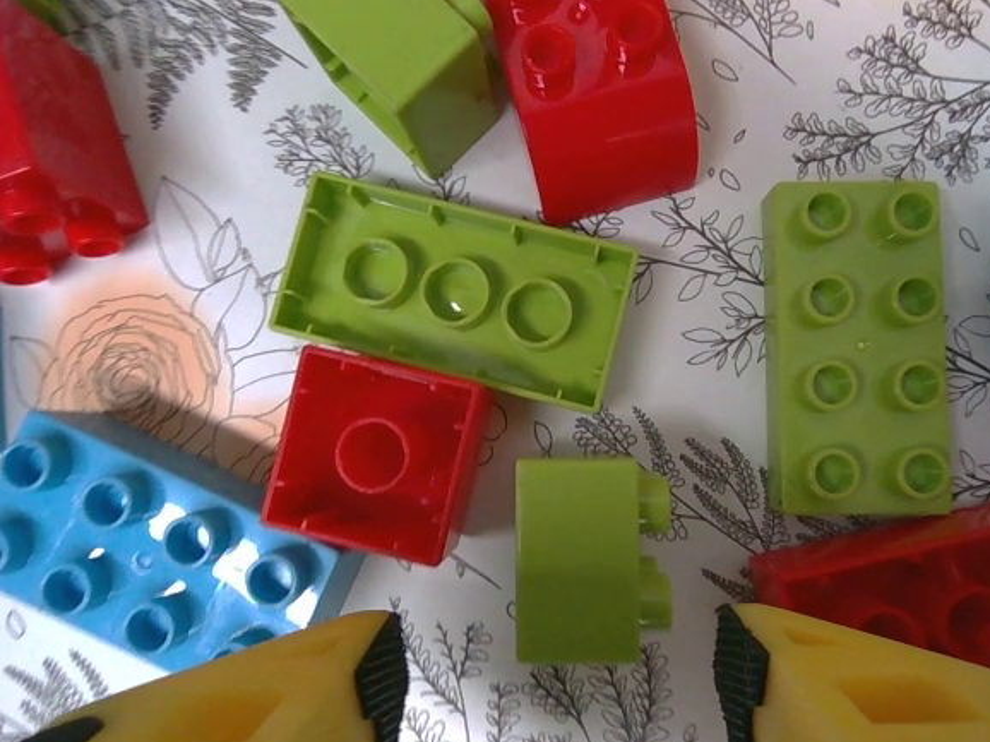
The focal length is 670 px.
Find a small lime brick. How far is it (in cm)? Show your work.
Position in the image: (579, 559)
Opposite edges: (593, 458), (593, 664)
Size in the image = 664 − 458 = 206 px
True size ≈ 3.1 cm
Distance from the camera = focal length × true size ÷ size in the image = 670 × 3.1 ÷ 206 = 10.1 cm
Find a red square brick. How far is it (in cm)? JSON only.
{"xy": [374, 456], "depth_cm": 11.8}
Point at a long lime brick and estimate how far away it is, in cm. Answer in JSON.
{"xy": [454, 311], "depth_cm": 12.9}
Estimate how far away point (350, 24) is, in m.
0.109
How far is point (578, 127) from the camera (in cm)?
12.2
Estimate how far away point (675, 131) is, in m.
0.124
